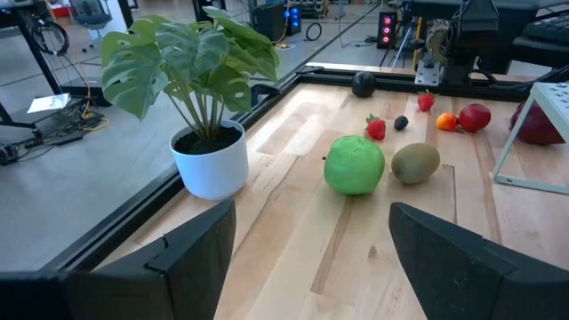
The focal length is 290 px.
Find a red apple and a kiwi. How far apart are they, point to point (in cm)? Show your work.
Red apple: pixel (475, 116), depth ≈ 48.5 cm
Kiwi: pixel (415, 161), depth ≈ 37.7 cm
Difference in the image plane ≈ 17.0 cm
Depth difference = 48.5 - 37.7 = 10.8 cm
Distance = sqrt(difference in the image plane^2 + depth difference^2) = sqrt(17.0^2 + 10.8^2) = 20.1 cm
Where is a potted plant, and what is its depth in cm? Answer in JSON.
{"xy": [194, 60], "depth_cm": 26.8}
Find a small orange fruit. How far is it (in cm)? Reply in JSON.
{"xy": [447, 119], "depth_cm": 50.7}
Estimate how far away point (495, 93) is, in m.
0.60
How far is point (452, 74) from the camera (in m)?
0.62
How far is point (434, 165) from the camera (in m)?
0.39
